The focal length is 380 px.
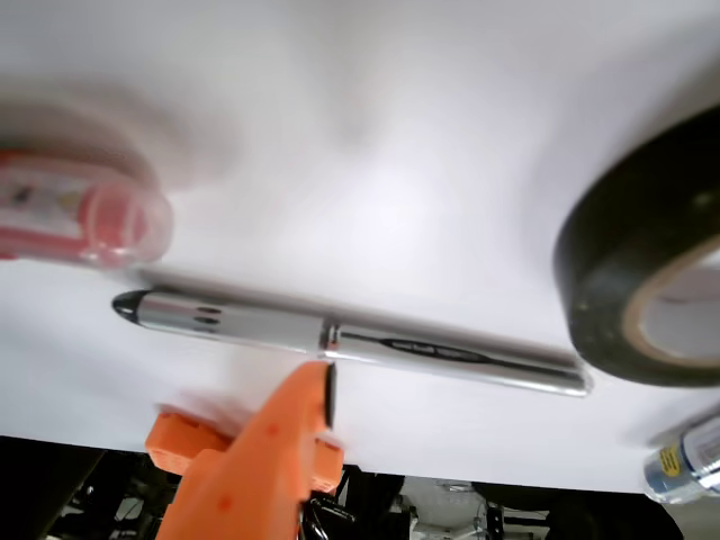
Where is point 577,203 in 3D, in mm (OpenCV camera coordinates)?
(39, -14, 73)

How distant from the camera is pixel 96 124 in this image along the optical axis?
0.241 ft

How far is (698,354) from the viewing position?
81mm

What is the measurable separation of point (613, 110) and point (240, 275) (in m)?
0.089

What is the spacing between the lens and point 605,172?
0.223 ft

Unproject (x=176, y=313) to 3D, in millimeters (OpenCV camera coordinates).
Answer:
(-53, 10, 104)

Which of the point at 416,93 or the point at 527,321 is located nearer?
the point at 416,93

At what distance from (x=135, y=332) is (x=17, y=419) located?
0.222m

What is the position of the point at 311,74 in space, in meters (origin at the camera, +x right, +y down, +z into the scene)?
(-0.010, -0.032, 0.062)

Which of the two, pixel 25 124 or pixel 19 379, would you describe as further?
pixel 19 379

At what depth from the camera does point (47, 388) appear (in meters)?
0.200

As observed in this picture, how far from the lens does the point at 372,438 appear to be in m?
0.193

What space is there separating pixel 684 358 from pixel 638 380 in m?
0.011

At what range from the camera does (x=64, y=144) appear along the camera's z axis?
7.8 cm

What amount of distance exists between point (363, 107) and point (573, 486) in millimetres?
239

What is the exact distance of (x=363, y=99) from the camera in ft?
0.209

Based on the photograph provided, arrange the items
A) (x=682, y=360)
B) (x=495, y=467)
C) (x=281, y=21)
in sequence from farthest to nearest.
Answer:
(x=495, y=467)
(x=682, y=360)
(x=281, y=21)

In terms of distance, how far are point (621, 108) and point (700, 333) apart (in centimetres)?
5.6

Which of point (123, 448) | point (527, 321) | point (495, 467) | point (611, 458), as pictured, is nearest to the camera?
point (527, 321)

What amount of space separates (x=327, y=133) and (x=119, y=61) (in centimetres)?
3.6

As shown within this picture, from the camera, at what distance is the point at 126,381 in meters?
0.176

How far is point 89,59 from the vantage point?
6.4 cm
